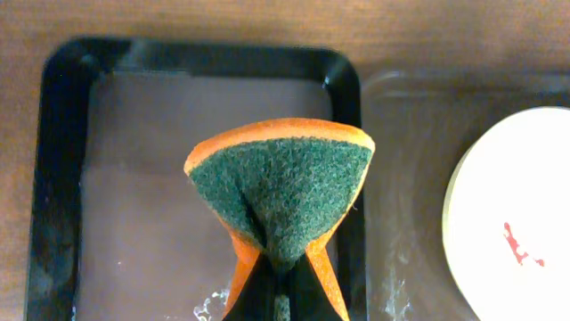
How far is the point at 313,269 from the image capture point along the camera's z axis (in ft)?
0.251

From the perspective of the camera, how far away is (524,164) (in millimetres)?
240

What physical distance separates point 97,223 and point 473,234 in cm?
27.8

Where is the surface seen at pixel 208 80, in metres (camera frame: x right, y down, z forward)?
(-0.058, -0.060, 0.217)

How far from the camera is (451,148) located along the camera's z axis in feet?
0.773

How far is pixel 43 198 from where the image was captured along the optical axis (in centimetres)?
16.6

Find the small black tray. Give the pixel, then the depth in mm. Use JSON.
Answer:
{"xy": [61, 178], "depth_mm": 180}

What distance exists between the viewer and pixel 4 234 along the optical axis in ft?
0.624

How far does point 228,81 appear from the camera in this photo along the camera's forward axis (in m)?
0.218

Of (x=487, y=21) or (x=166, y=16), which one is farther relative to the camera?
(x=487, y=21)

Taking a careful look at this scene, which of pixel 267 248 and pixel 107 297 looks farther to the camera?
pixel 107 297

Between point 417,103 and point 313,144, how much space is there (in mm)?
193

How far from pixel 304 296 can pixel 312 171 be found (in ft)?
0.102

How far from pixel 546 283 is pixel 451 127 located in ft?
0.474

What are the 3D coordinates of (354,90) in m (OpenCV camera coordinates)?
(0.047, -0.048, 0.197)

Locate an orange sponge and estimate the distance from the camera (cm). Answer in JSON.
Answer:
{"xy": [280, 186], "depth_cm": 7.9}

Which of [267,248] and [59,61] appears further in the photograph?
[59,61]

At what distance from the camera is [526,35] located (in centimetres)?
25.8

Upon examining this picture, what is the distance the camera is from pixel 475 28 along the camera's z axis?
0.827ft
